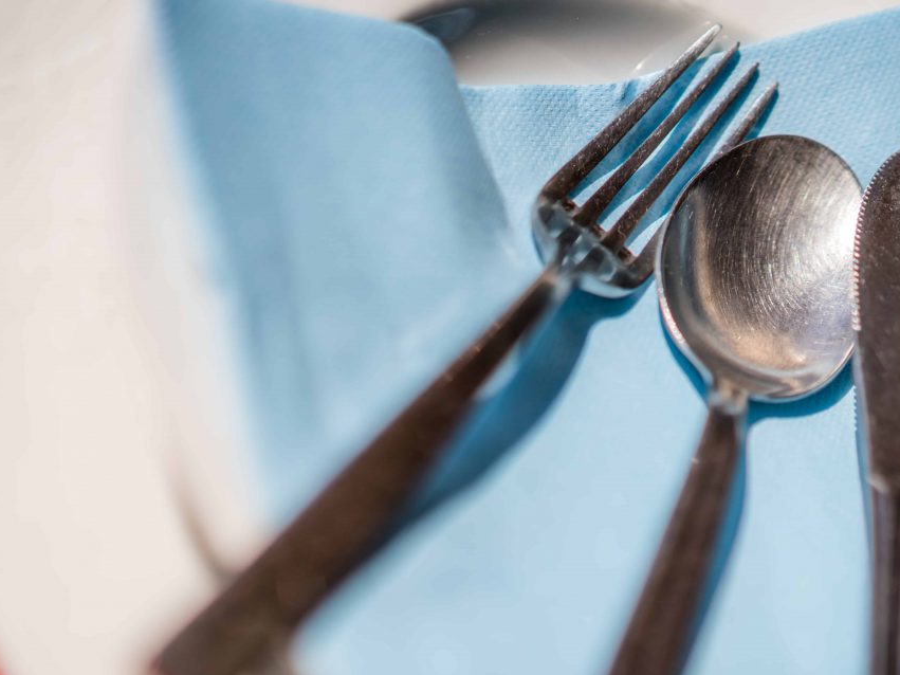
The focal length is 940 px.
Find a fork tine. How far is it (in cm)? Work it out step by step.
Pixel: (622, 122)
Edge pixels: (546, 197), (719, 26)
Size in pixels = sqrt((719 - 546)**2 + (197 - 26)**2) = 243 px
Physical size ~ 5.3 cm
Distance = focal length * physical size / size in pixels = 940 * 5.3 / 243 = 20.5 cm
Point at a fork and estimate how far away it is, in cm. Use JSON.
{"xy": [455, 393], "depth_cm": 16.7}
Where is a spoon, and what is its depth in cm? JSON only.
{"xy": [747, 350], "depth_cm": 19.2}
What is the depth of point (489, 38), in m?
0.22
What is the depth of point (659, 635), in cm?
15.5
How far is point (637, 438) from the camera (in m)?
0.18
